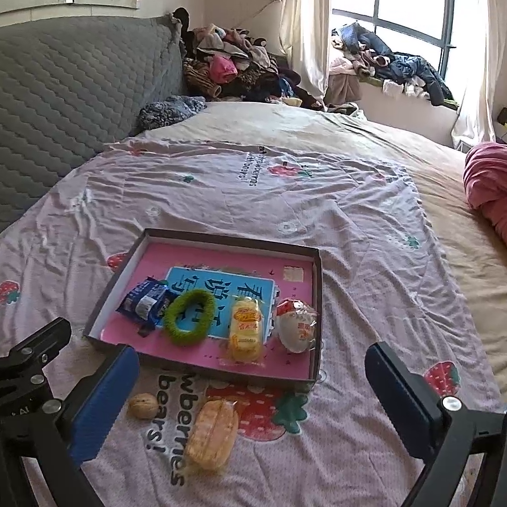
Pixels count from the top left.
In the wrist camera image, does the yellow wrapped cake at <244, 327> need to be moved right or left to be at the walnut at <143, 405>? left
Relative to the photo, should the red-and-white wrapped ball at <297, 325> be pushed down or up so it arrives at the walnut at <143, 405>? down
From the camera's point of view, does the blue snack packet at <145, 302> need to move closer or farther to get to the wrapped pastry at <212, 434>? closer
